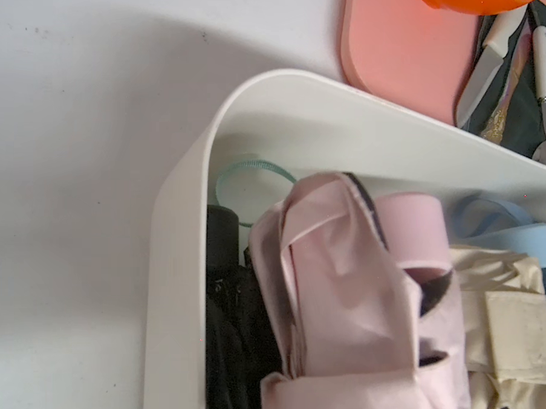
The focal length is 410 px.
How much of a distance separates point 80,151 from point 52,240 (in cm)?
4.3

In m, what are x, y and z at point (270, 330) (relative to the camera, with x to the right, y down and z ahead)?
(-0.002, 0.040, 0.136)

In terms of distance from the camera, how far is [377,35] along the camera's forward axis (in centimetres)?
33.8

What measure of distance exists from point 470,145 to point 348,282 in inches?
5.51

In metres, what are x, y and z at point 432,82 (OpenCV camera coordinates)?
(0.124, -0.090, 0.370)

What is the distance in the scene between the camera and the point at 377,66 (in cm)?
33.0

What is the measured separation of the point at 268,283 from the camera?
13.1cm

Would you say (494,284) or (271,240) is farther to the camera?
(494,284)

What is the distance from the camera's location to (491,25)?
1.433ft

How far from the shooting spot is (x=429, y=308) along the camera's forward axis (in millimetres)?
127

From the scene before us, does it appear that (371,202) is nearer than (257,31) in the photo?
Yes

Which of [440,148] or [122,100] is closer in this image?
[122,100]

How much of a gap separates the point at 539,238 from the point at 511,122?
0.183 meters

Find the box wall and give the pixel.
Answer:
[173,328]

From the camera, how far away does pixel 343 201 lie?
126 mm

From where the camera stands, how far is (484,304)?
0.609 ft

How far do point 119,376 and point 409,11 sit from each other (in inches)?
13.56

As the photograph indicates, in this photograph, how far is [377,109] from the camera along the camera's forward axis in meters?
0.186
